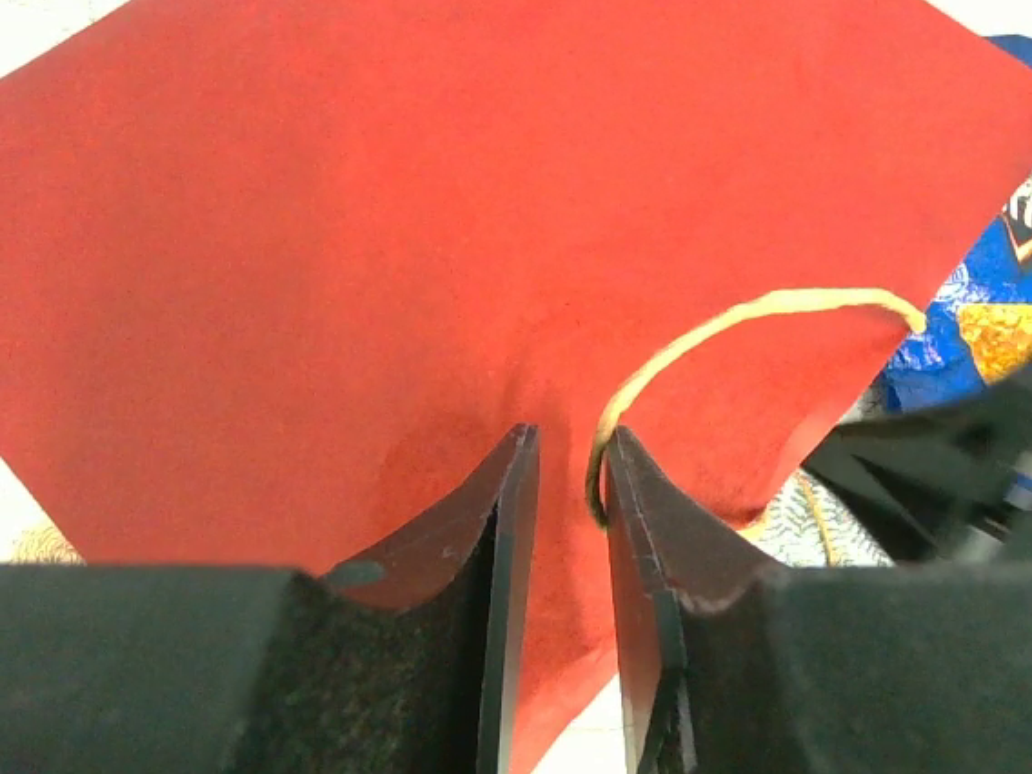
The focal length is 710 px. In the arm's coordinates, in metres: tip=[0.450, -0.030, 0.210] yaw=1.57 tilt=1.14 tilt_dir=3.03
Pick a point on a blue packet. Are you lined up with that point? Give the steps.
Blue packet: pixel (1027, 260)
Going straight down, the gripper lands at: (540, 455)
Error right in the picture: about 0.310 m
Error up in the picture: about 0.133 m
Picture right, in the arm's axes = (cos(yaw), sin(yaw)) = (cos(1.57), sin(1.57)) = (0.001, 1.000)
Picture up, in the arm's axes = (-sin(yaw), cos(yaw)) = (-1.000, 0.001)
Move = error right * picture right + error up * picture up = 0.310 * (0.001, 1.000) + 0.133 * (-1.000, 0.001) = (-0.133, 0.310) m
Target = tip + move = (0.450, -0.030) + (-0.133, 0.310) = (0.317, 0.280) m
Length of the move = sqrt((-0.133)^2 + 0.310^2) = 0.337 m
Lined up (within 0.02 m)? 0.337 >= 0.02, so no
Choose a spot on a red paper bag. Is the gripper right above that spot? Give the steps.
Red paper bag: pixel (366, 200)
Going straight down, the gripper lands at: (540, 455)
Error right in the picture: about -0.048 m
Error up in the picture: about 0.073 m
Picture right, in the arm's axes = (cos(yaw), sin(yaw)) = (cos(1.57), sin(1.57)) = (0.001, 1.000)
Picture up, in the arm's axes = (-sin(yaw), cos(yaw)) = (-1.000, 0.001)
Move = error right * picture right + error up * picture up = -0.048 * (0.001, 1.000) + 0.073 * (-1.000, 0.001) = (-0.073, -0.048) m
Target = tip + move = (0.450, -0.030) + (-0.073, -0.048) = (0.377, -0.078) m
Length of the move = sqrt((-0.073)^2 + (-0.048)^2) = 0.087 m
Lined up (within 0.02 m)? 0.087 >= 0.02, so no
